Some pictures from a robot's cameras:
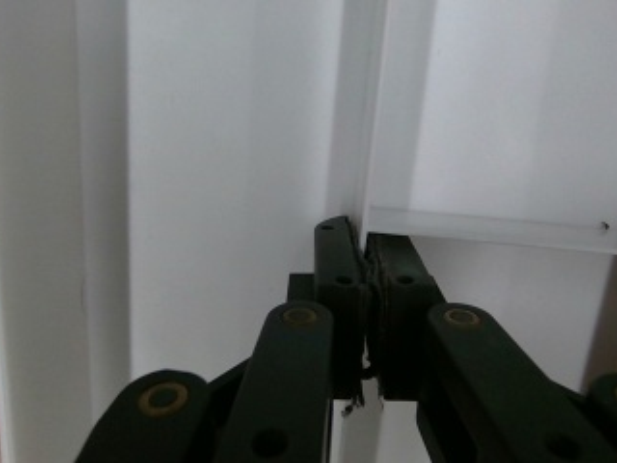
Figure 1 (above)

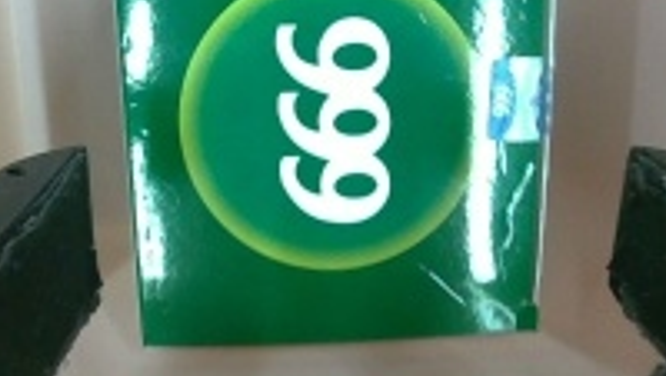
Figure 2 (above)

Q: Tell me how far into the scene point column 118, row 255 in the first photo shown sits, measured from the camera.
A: 168 mm, roughly.
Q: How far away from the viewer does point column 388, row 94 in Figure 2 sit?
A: Looks like 127 mm.
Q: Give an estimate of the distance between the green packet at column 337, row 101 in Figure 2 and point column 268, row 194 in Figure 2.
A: About 21 mm, straight-line.
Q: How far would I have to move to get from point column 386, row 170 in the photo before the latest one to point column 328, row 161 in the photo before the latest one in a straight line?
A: approx 21 mm
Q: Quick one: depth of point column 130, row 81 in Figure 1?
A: About 149 mm from the camera.
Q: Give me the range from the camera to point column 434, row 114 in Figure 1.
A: Looks like 137 mm.
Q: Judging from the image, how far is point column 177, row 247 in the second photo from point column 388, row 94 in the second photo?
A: They're about 47 mm apart.
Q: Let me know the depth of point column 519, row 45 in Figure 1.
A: Roughly 127 mm.
